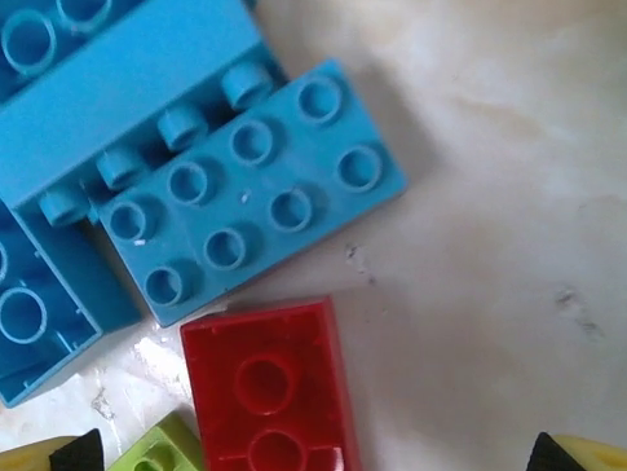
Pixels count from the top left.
Prompt: Okay, how far behind the red lego at <278, 439> does the point at <83, 366> sit? Roughly is fine. Spell it out.
Response: twenty-one millimetres

Prompt: Tell me how far into the scene the table at <569, 212> sits, measured from the camera. Roughly is fine. Spell it out.
Response: one hundred twenty millimetres

Prompt: what depth is the point at <361, 229> at
Roughly is fine. Spell it out.
Response: one hundred twenty-six millimetres

Prompt: how far the point at <83, 366> from the table at <569, 212>
Roughly is fine. Spell it out.
Response: one hundred twenty-eight millimetres

Prompt: Work out how far the point at <20, 88> is from the camera's viewpoint. Roughly is fine. Spell it out.
Response: one hundred twenty millimetres

Prompt: Estimate the camera's range to the point at <204, 431>. Roughly is fine. Spell it out.
Response: one hundred ten millimetres

Prompt: I'd like to know which is nearer the camera: the point at <254, 87> or the point at <361, 374>.
Response: the point at <254, 87>

